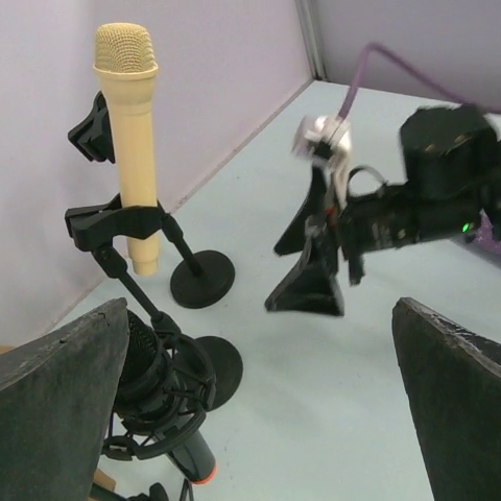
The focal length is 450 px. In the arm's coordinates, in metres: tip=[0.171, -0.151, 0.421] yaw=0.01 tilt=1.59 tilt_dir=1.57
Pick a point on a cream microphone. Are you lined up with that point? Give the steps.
Cream microphone: pixel (126, 67)
Where the gripper would land if lowered straight down: below the picture
Error right in the picture ≈ -0.107 m
Error up in the picture ≈ 0.244 m
Picture right, in the arm's axes = (cos(yaw), sin(yaw)) = (cos(0.01), sin(0.01)) = (1.000, 0.010)
Picture up, in the arm's axes = (-sin(yaw), cos(yaw)) = (-0.010, 1.000)
Move = error right × picture right + error up × picture up = -0.107 × (1.000, 0.010) + 0.244 × (-0.010, 1.000) = (-0.109, 0.243) m
Target = tip + move = (0.171, -0.151) + (-0.109, 0.243) = (0.062, 0.092) m
Distance to move = √((-0.109)² + 0.243²) = 0.266 m
Lined up (within 0.02 m)? 0.266 ≥ 0.02, so no
